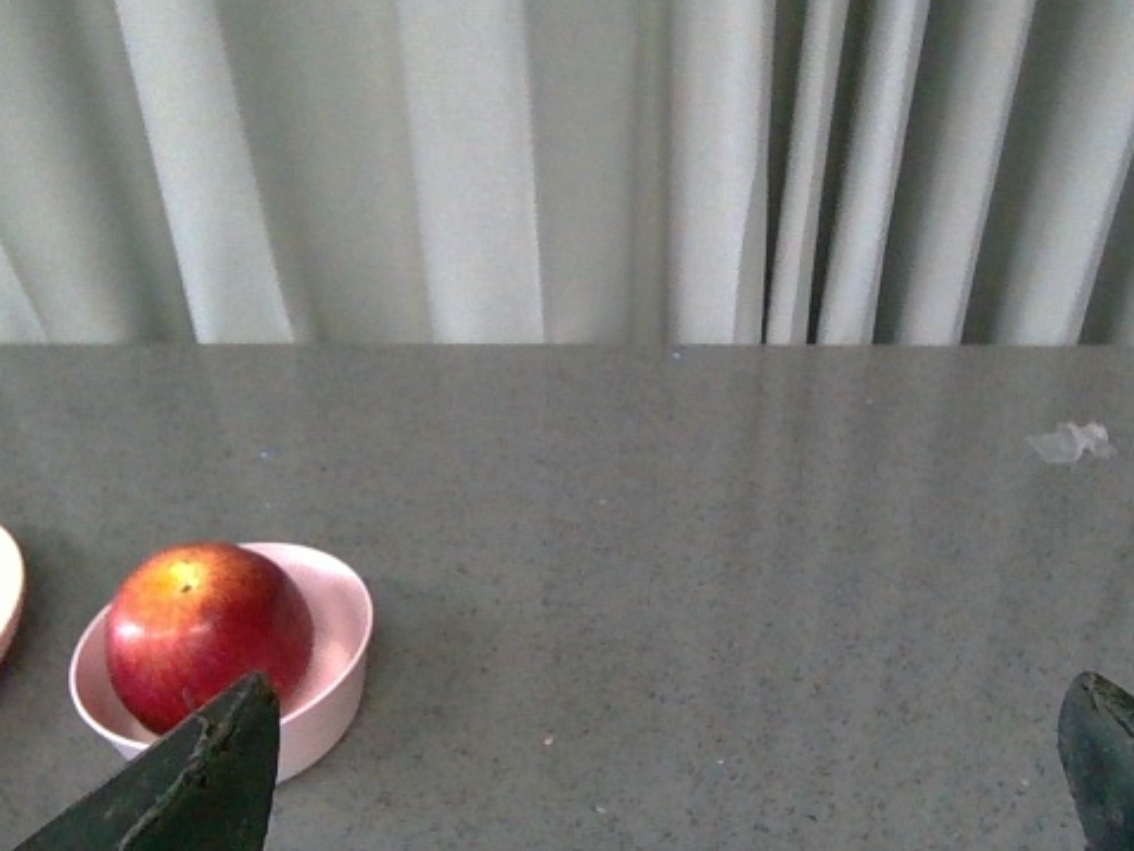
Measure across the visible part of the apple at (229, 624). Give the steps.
Real span ≈ 7.6 cm
Edges: (106, 655), (306, 606)
Span in pixels = sqrt((306 - 106)^2 + (655 - 606)^2) = 206 px
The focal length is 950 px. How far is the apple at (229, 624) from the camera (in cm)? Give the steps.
Distance from the camera = focal length * real span / span in pixels = 950 * 7.6 / 206 = 35.0 cm
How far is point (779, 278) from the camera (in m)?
0.69
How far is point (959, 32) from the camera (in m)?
0.59
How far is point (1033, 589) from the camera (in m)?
0.47
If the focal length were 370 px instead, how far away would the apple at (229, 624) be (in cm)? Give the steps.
Distance from the camera = focal length * real span / span in pixels = 370 * 7.6 / 206 = 13.7 cm
